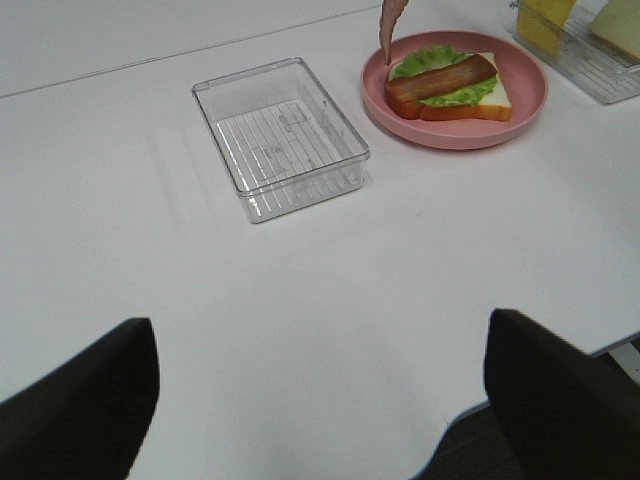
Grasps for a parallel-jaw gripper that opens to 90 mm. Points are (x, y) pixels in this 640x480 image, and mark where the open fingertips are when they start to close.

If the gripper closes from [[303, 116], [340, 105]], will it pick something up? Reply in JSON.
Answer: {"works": true}

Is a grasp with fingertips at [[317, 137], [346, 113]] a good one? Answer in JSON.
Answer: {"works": true}

